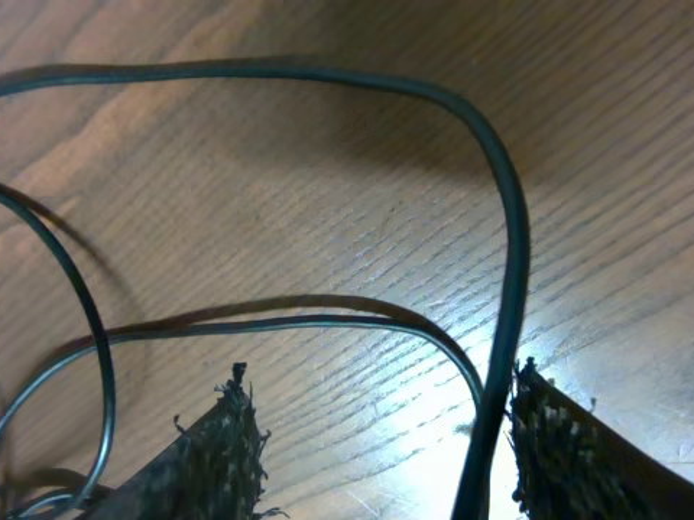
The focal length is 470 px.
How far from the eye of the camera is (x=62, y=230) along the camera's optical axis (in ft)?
0.676

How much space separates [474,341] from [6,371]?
21.7cm

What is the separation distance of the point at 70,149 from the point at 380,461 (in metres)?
0.182

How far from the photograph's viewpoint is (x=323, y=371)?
0.630ft

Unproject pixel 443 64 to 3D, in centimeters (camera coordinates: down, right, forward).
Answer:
(-6.7, 3.3, 15.8)

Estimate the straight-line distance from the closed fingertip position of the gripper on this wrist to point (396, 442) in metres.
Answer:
0.106

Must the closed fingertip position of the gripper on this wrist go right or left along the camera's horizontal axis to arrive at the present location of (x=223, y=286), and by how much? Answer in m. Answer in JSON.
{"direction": "left", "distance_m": 0.055}

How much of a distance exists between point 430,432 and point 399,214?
0.089m

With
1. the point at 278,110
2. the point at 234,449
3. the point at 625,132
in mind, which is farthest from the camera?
the point at 278,110

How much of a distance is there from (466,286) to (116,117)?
152mm

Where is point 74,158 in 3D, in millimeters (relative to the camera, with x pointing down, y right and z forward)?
(-42, -111, 197)

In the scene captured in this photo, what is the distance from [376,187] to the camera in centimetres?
17.2

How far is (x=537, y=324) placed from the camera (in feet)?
0.553

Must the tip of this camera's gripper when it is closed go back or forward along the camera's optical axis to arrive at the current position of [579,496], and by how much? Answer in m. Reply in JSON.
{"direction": "back", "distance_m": 0.035}

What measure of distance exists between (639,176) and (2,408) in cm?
29.5

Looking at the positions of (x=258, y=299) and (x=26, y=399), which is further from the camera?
(x=26, y=399)

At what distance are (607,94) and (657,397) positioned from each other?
0.109 meters

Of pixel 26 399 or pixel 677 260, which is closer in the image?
pixel 677 260

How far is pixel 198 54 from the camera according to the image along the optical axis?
17.6cm

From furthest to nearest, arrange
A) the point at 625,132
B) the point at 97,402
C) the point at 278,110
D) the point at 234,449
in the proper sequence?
the point at 97,402, the point at 278,110, the point at 625,132, the point at 234,449

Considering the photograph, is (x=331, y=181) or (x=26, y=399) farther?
(x=26, y=399)

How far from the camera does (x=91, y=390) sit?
0.220 m

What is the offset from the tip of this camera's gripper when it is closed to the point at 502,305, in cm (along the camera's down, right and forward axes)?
(-1.8, 5.2, 7.5)

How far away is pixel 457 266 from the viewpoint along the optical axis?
17.1 cm

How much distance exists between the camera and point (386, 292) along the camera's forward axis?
0.588 ft

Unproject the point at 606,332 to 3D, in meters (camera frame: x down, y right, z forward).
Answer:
(0.026, 0.094, 0.163)

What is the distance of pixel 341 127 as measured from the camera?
17.0cm
